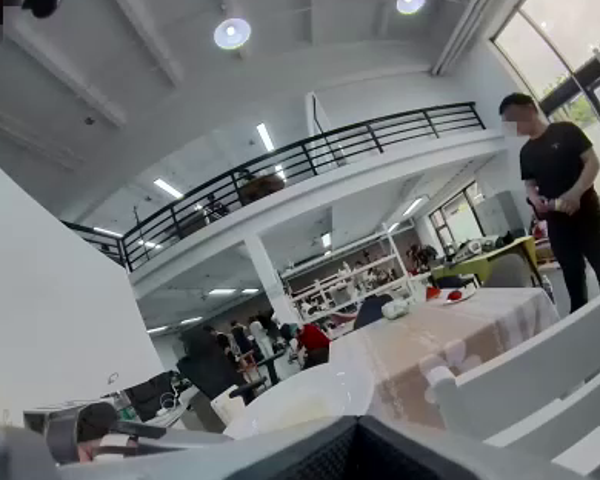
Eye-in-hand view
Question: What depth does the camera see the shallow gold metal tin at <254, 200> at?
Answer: I don't see the shallow gold metal tin anywhere in the frame.

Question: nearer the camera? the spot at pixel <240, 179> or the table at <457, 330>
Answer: The table at <457, 330>.

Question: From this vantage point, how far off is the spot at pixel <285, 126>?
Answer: 16.1 feet.

